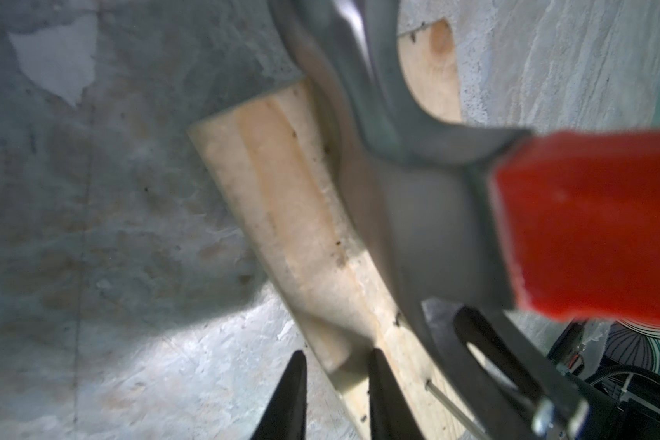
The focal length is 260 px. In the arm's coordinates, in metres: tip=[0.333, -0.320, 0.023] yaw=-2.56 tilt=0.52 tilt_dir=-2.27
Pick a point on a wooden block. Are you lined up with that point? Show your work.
Wooden block: at (268, 147)
Spot straight below the gripper: (334, 359)
Gap right in the picture ≈ -0.018 m
Gap up in the picture ≈ 0.071 m
Picture right, in the arm's axes = (cos(yaw), sin(yaw)) = (cos(-2.56), sin(-2.56)) = (-0.836, -0.549)
Picture up, in the arm's axes = (-sin(yaw), cos(yaw)) = (0.549, -0.836)
Move = gap right × picture right + gap up × picture up = -0.018 × (-0.836, -0.549) + 0.071 × (0.549, -0.836) = (0.054, -0.049) m
Target = tip + move = (0.333, -0.320) + (0.054, -0.049) = (0.387, -0.369) m
Length of the move = √(0.054² + (-0.049)²) = 0.073 m
Lined up (within 0.02 m)? 0.073 ≥ 0.02, so no
